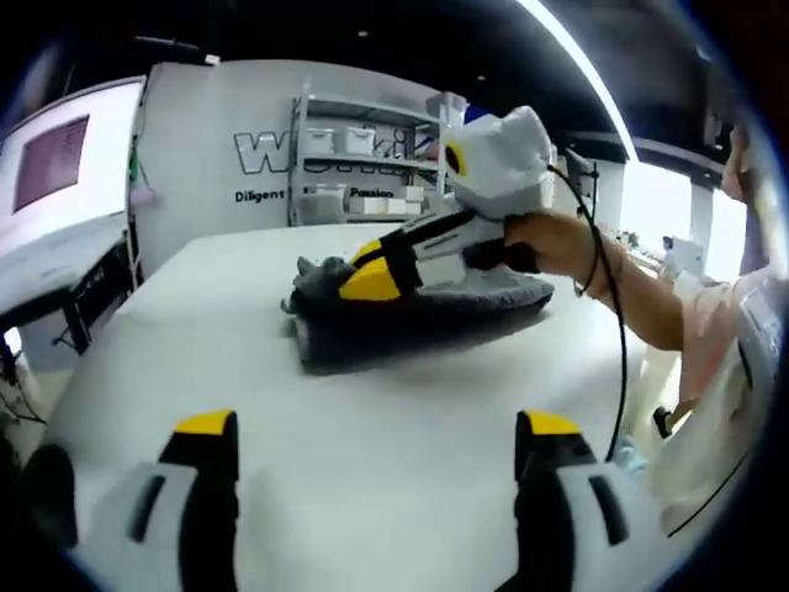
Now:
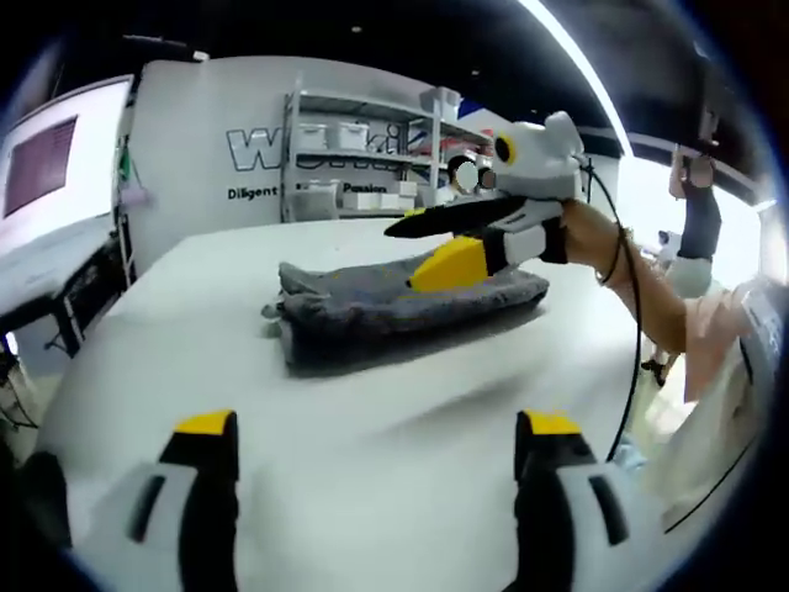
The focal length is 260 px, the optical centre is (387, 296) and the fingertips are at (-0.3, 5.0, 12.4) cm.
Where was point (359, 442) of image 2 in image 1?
[364, 442]
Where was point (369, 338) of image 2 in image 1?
[382, 338]
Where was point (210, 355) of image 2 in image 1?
[221, 355]
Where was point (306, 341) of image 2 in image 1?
[321, 340]
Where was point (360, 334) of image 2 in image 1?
[374, 334]
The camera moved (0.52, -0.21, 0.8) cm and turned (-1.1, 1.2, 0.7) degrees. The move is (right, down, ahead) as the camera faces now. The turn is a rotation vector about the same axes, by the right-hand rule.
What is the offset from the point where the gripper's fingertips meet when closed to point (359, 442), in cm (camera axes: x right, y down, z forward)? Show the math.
Match in image 1: (364, 442)
Lens distortion: too large to triangulate
Depth by eye ≈ 14.4 cm
Right of the camera ≈ -1.8 cm
Down from the camera ≈ 9.1 cm
From the fingertips = (right, down, depth) - fingertips = (-1.8, 9.1, 14.4) - (-0.3, 5.0, 12.4) = (-1.5, 4.1, 2.0) cm
Between the fingers? no
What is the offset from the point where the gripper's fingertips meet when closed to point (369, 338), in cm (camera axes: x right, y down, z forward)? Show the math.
Match in image 1: (382, 338)
Lens distortion: small
Corrected for the turn = (382, 338) rotated by (1.1, -1.2, -0.7) degrees = (377, 333)
Shift in x = 377 - 369 = 8 px, too small to triangulate
Depth by eye ≈ 22.1 cm
Right of the camera = (x - centre x) × depth / focal length = (369 - 387) × 22.1 / 260 = -1.5 cm
Down from the camera = (y - centre y) × depth / focal length = (338 - 296) × 22.1 / 260 = 3.6 cm
From the fingertips = (right, down, depth) - fingertips = (-1.5, 3.6, 22.1) - (-0.3, 5.0, 12.4) = (-1.2, -1.4, 9.7) cm
Between the fingers? no
